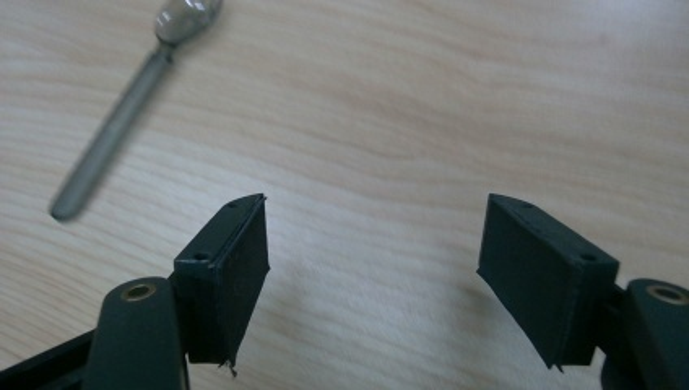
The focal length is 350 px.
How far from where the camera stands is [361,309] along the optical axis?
0.372 feet

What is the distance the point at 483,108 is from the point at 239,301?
12.2cm

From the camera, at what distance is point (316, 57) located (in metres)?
0.165

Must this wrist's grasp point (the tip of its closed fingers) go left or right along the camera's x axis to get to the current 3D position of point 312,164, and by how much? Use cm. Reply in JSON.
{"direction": "left", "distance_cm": 2.1}

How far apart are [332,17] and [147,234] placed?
0.133 meters

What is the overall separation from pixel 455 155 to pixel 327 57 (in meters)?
0.076

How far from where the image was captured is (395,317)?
112 mm

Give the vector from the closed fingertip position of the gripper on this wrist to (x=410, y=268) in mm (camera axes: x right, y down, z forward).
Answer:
(13, 18, 6)

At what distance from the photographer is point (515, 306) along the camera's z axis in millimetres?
82

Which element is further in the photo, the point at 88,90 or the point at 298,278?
the point at 88,90

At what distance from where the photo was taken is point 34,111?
0.159m

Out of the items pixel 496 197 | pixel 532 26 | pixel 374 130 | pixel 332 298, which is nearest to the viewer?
pixel 496 197

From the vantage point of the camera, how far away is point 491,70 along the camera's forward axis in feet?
0.509

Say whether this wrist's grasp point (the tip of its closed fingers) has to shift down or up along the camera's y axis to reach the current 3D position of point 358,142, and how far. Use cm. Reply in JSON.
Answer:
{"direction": "up", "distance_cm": 2.8}

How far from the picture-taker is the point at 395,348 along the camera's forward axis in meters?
0.108

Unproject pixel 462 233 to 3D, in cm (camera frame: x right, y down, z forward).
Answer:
(4.1, 1.3, 12.3)

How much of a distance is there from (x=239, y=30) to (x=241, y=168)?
0.272ft

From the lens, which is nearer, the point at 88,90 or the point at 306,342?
the point at 306,342

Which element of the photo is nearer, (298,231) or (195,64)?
(298,231)

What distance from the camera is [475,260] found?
0.119 m

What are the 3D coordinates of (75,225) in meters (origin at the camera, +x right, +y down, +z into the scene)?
(-0.101, 0.011, 0.131)

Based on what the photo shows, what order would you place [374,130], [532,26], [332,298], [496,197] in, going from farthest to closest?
[532,26]
[374,130]
[332,298]
[496,197]

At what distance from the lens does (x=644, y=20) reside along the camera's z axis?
0.536 ft

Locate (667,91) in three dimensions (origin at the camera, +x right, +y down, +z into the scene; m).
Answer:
(0.133, -0.042, 0.144)

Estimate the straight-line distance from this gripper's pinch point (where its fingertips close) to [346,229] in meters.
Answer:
0.016

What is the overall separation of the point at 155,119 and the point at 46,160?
0.046 meters

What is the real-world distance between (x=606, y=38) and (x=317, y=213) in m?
0.155
